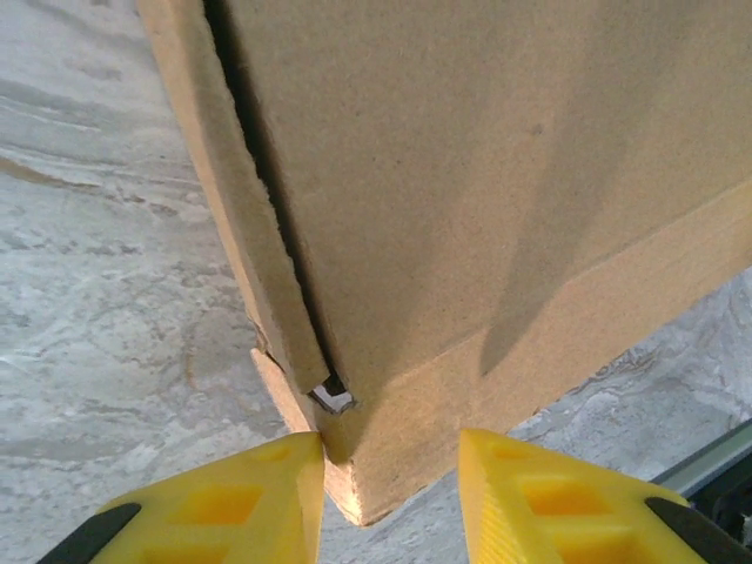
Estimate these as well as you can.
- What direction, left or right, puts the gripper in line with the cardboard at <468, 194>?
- I'm going with right.
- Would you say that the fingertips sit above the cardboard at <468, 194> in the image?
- No.
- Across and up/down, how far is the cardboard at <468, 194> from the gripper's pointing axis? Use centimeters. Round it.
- Go 2 cm right and 5 cm up.
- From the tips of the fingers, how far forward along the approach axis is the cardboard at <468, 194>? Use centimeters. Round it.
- 2 cm in the pointing direction.
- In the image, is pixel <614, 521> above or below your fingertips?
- Pixel <614, 521> appears below the fingertips in the image.
